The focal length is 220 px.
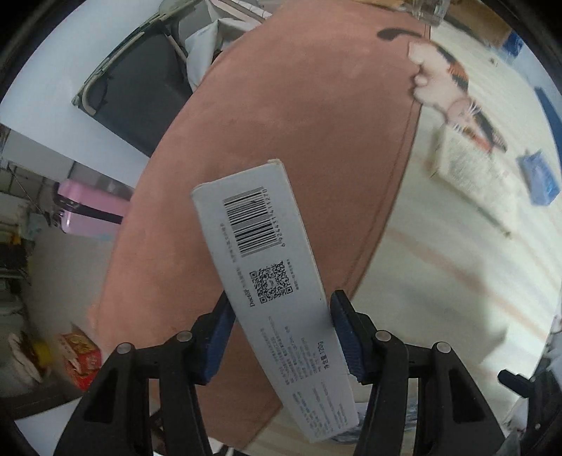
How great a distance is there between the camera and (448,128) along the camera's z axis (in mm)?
211

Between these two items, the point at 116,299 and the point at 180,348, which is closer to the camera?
the point at 180,348

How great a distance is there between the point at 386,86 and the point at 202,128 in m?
0.273

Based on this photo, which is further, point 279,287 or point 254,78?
point 254,78

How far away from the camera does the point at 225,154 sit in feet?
0.779

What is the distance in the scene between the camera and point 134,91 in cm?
51.4

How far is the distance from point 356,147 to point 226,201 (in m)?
0.187

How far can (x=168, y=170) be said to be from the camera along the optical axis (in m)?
0.246

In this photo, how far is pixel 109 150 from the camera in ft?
2.156

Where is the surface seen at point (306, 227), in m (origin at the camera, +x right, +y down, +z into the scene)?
(0.023, -0.010, 0.210)

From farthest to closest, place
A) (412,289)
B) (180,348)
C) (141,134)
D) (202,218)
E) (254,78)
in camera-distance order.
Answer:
(141,134) > (254,78) > (412,289) > (202,218) > (180,348)

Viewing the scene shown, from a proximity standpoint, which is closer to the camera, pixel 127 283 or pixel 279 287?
pixel 279 287

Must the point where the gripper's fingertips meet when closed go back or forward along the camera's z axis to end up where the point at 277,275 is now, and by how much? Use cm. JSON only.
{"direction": "back", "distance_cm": 3.4}

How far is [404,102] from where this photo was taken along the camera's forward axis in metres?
0.225

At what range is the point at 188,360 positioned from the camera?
63mm

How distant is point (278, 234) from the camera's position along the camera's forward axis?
96mm

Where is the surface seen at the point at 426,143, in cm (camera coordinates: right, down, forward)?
(18.2, -12.0, 21.0)

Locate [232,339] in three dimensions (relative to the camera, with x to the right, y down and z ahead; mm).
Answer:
(-51, 103, 199)

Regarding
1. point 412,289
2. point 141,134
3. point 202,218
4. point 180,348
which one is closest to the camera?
point 180,348

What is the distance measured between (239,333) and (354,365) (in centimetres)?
15.3

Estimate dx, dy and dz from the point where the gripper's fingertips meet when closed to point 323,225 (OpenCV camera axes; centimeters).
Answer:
(3.9, -4.8, 7.8)

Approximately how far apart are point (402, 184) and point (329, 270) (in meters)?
0.124

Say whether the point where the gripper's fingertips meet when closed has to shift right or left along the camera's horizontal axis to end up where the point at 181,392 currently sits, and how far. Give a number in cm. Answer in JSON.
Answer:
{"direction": "left", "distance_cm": 2.9}

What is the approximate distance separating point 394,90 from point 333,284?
0.940ft

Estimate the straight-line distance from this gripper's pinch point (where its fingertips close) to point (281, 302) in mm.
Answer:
34

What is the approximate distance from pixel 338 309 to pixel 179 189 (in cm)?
22.7

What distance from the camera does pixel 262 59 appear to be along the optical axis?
0.269m
